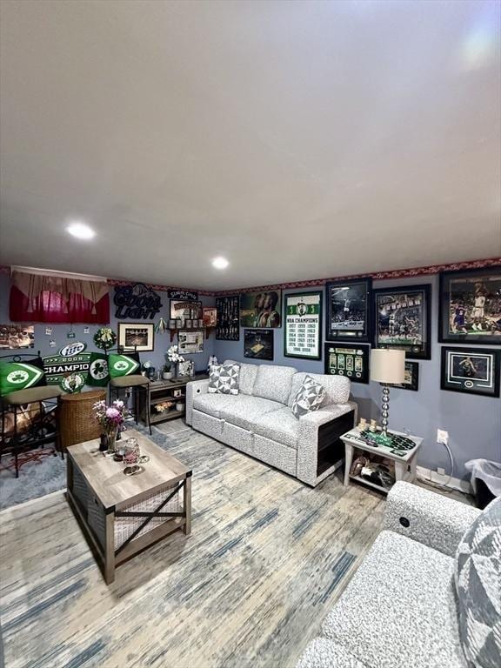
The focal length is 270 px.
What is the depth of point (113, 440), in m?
2.256
